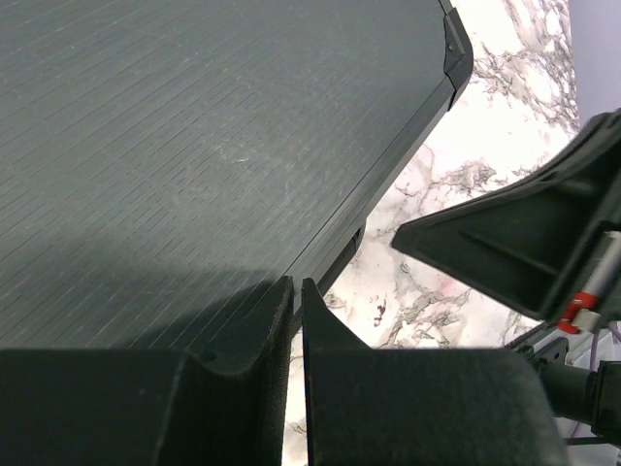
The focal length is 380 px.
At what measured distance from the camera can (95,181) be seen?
11.3 centimetres

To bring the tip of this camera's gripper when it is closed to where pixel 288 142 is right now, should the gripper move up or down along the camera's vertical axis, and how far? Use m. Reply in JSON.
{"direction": "up", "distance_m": 0.058}

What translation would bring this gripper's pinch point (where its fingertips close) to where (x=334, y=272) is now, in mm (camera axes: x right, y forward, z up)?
(21, 123, -6)

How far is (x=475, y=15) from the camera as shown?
44.2 cm

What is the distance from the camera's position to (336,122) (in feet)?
0.564

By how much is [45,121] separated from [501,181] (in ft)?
1.545

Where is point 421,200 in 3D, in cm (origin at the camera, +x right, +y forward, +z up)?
(10.4, 36.7, 3.6)

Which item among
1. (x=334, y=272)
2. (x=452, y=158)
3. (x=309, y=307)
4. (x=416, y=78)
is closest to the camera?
(x=309, y=307)

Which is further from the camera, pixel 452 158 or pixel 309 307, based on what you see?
pixel 452 158

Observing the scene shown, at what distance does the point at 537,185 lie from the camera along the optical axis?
0.172 metres

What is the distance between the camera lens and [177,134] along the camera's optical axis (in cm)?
12.8

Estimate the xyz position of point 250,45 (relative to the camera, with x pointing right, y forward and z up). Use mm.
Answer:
(-24, 147, 75)

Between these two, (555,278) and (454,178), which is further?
(454,178)

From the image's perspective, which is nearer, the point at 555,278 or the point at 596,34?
the point at 555,278

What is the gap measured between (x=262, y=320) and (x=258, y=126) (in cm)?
8.1

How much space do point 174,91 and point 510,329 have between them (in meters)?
0.474

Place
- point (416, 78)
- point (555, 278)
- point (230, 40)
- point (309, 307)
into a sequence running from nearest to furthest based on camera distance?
1. point (309, 307)
2. point (230, 40)
3. point (555, 278)
4. point (416, 78)

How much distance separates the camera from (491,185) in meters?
0.448

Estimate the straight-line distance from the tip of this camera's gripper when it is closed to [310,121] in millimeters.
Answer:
70

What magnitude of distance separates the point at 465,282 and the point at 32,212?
18.1 cm

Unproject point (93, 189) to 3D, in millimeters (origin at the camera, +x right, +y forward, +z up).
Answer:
(-66, 112, 14)

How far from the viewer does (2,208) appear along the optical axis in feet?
0.327

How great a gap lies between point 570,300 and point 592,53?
669mm

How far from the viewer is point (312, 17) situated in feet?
0.544

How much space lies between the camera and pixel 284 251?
6.00 inches

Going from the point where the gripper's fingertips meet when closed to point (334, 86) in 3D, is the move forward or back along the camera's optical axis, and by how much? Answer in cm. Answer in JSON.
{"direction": "forward", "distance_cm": 2.3}
